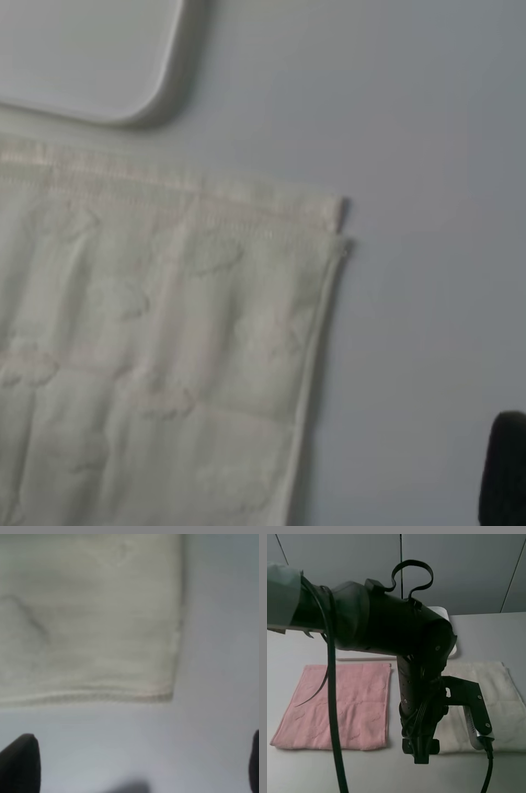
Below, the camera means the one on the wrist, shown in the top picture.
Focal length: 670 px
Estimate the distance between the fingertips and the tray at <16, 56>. Right now, the tray at <16, 56> is 37.0 centimeters from the gripper tips.
